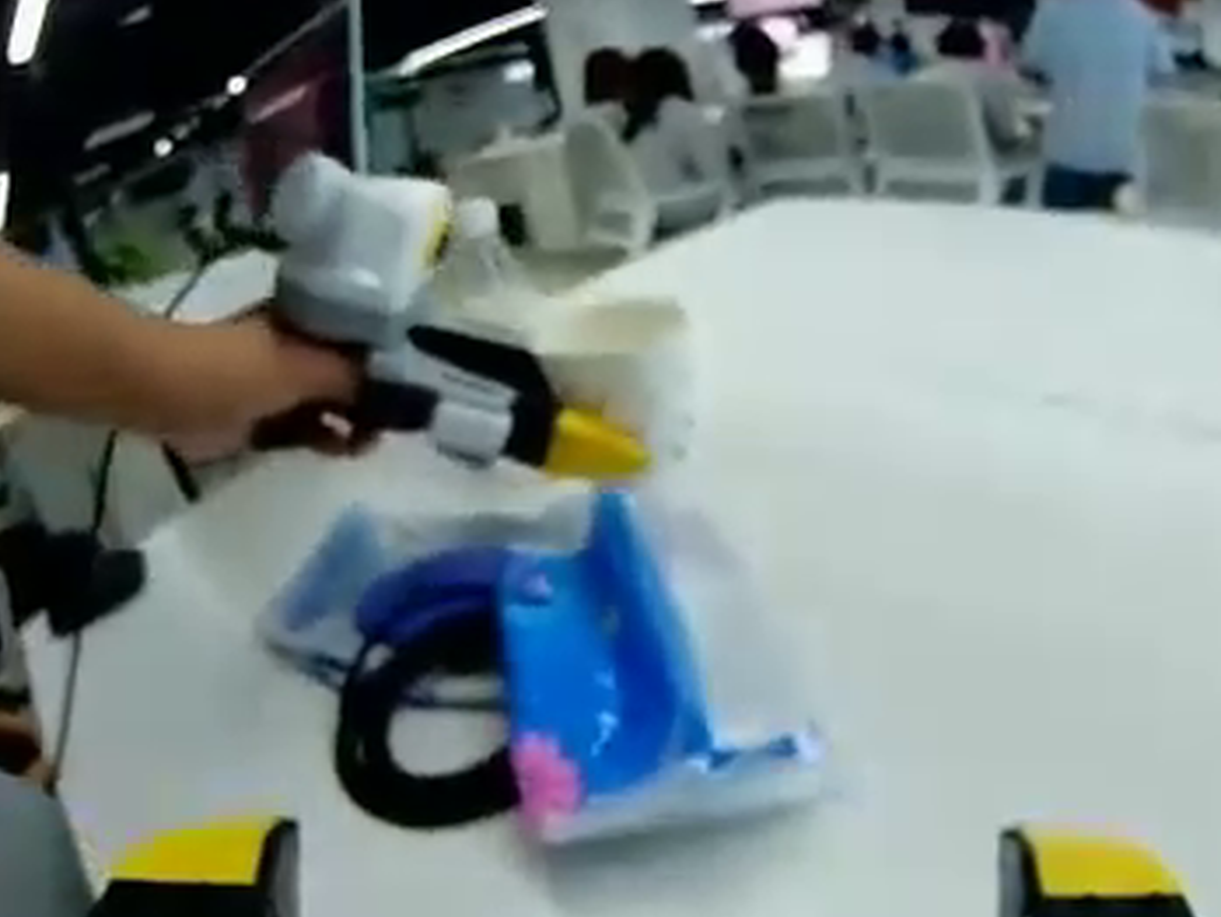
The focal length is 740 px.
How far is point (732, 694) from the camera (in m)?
0.228
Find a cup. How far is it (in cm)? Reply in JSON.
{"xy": [620, 355], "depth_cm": 30.6}
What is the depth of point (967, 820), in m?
0.216
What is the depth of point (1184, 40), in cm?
324.9
